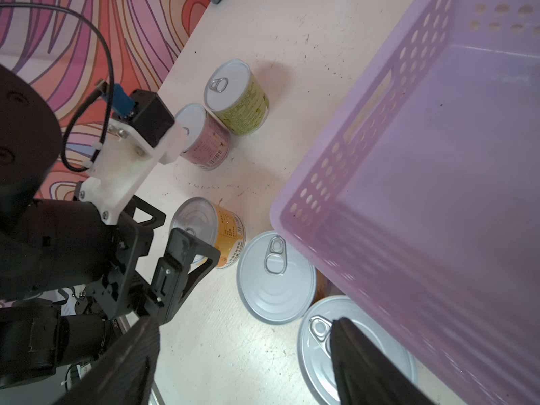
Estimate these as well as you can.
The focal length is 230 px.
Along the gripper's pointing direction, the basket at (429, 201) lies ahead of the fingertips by 130 mm.
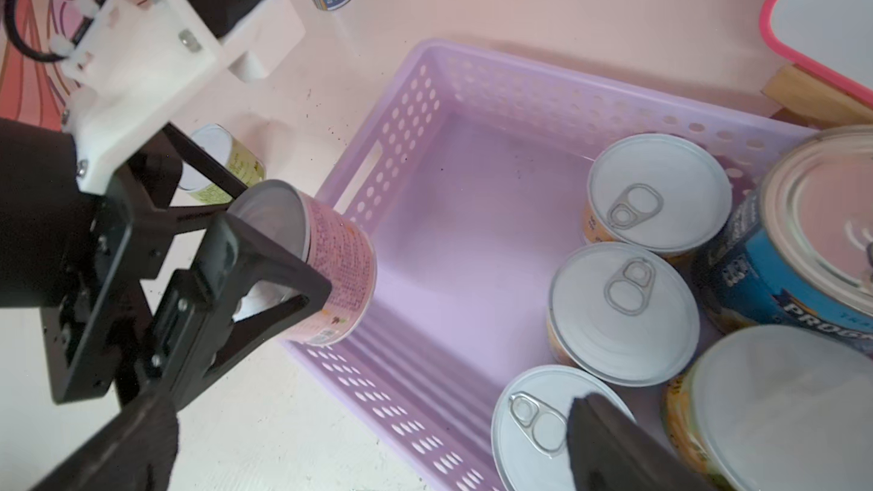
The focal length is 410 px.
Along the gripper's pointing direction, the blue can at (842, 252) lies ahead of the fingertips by 83 mm.
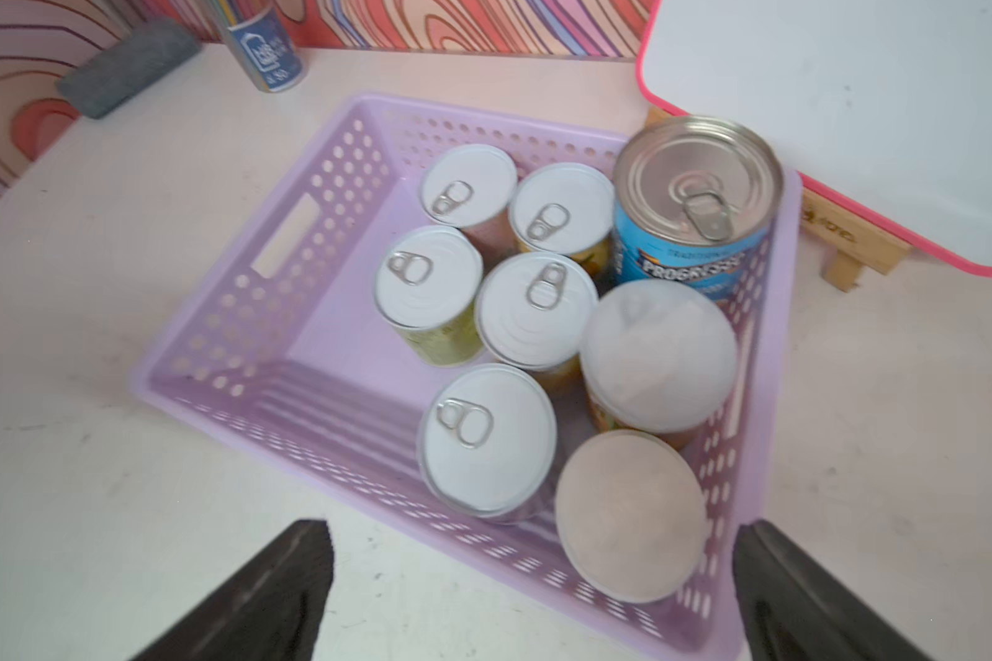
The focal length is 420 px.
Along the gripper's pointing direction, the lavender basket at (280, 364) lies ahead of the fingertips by 209 mm.
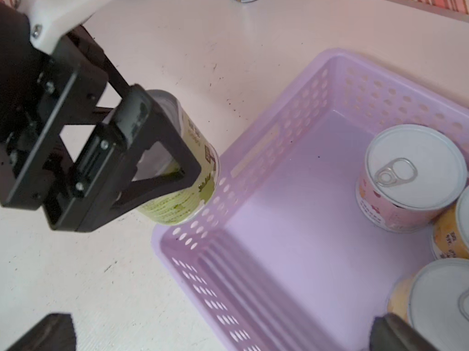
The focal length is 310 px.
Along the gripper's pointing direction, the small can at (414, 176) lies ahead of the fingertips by 164 mm.
